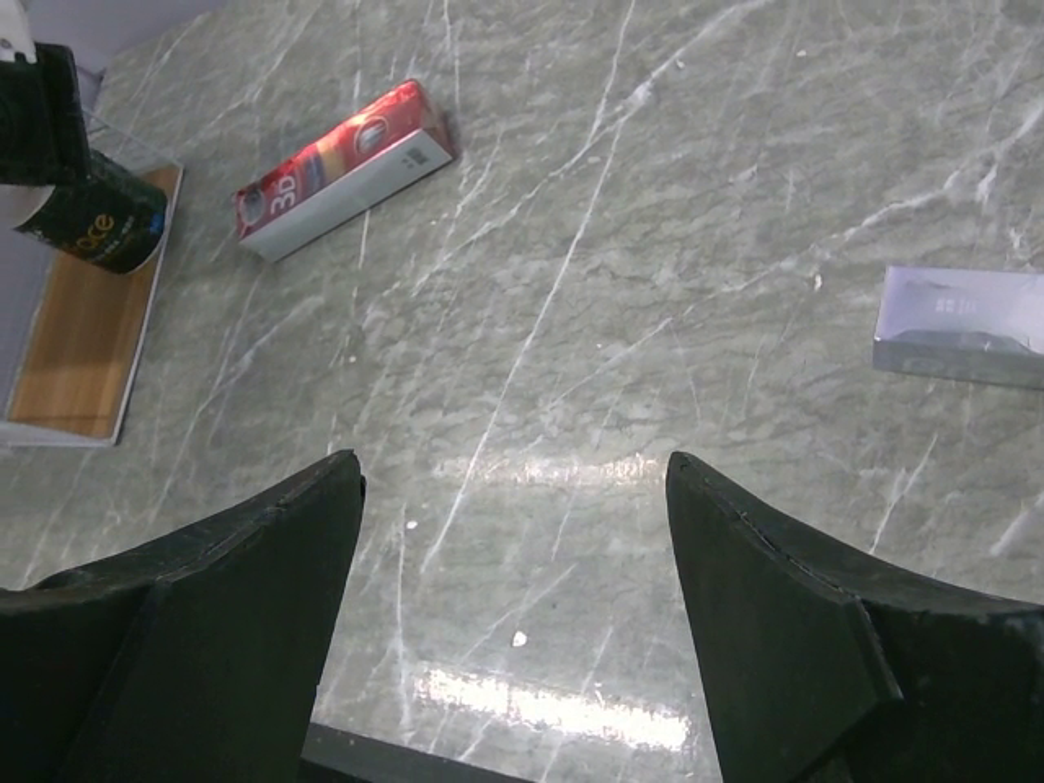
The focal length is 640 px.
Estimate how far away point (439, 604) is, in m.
0.40
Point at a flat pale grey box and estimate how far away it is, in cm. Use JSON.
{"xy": [963, 323], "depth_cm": 27.5}
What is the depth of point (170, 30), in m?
0.77
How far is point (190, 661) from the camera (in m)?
0.08
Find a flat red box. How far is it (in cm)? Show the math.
Pixel: (343, 165)
Opposite edges: (316, 140), (361, 210)
Size in pixels = √((361 − 316)² + (210 − 140)²) = 83 px
Physical size ≈ 6.8 cm
Distance from the camera = focal length × physical size ÷ size in pixels = 640 × 6.8 ÷ 83 = 52.4 cm
